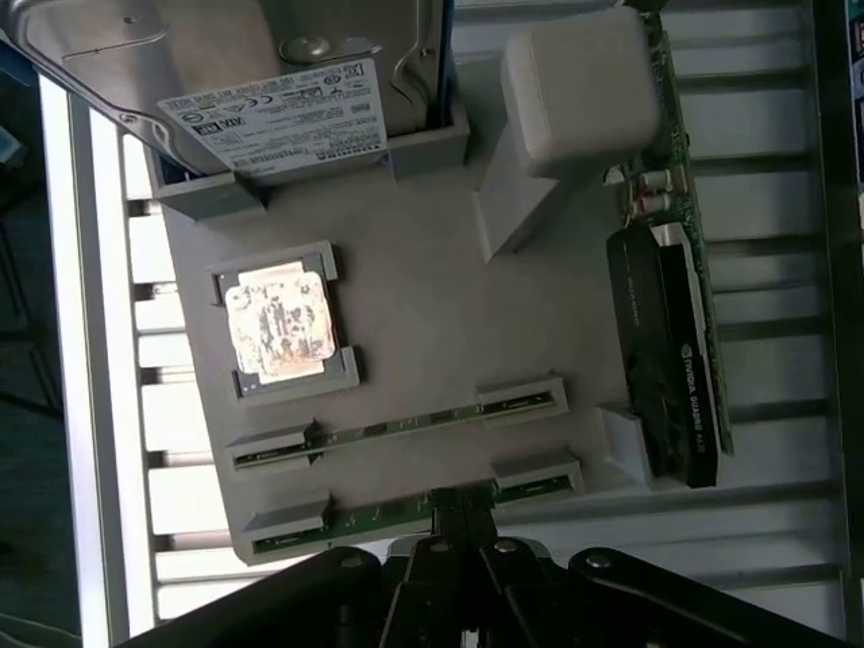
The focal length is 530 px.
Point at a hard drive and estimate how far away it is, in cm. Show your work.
Pixel: (259, 88)
Edge pixels: (69, 89), (443, 89)
Apparent size = 443 - 69 = 374 px
Physical size ≈ 11.1 cm
Distance = focal length · physical size / apparent size = 530 · 11.1 / 374 = 15.7 cm
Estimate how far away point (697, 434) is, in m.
0.174
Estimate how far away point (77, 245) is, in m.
0.249
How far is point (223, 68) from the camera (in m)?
0.137
